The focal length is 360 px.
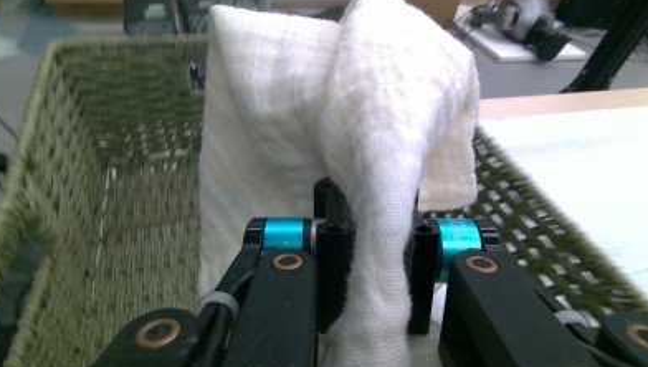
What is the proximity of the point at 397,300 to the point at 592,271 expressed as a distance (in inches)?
5.56

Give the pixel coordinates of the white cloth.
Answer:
[341, 139]

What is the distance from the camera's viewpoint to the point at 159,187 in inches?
12.43

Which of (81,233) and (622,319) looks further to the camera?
(81,233)

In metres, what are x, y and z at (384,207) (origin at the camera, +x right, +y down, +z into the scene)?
(0.013, 0.005, 0.077)

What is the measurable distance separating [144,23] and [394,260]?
1473 millimetres

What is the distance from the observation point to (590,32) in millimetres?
2555

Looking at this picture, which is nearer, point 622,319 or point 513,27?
point 622,319

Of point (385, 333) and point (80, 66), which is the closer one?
point (385, 333)

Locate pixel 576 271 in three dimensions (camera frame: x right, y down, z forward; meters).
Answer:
(0.120, 0.042, 0.168)

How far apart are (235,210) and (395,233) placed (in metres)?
0.086

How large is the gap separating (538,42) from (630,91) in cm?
191.1

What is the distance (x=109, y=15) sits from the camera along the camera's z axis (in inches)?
80.48

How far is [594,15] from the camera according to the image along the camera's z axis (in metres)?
2.568

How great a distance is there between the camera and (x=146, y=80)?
0.933 ft

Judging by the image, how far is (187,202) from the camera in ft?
1.006

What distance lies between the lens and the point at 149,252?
270 mm

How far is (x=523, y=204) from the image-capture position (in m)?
0.195
